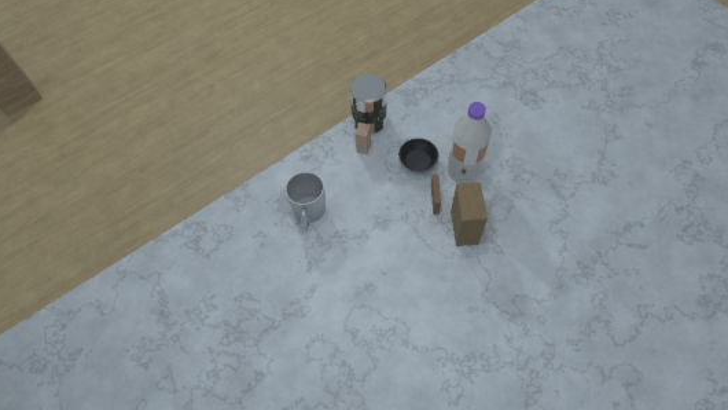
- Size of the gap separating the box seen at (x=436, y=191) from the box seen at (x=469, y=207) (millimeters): 23
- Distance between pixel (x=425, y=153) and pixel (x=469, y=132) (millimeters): 171
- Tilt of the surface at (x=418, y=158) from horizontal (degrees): 0
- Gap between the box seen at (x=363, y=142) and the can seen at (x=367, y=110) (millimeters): 18
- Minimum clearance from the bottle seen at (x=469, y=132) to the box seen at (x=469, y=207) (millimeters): 61
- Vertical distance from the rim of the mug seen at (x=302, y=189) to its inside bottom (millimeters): 75
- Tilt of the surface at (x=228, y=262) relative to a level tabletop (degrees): 0
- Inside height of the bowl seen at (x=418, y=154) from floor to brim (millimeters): 20
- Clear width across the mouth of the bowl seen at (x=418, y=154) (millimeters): 75
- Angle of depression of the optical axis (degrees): 61
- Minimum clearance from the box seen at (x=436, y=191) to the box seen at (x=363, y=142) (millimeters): 148
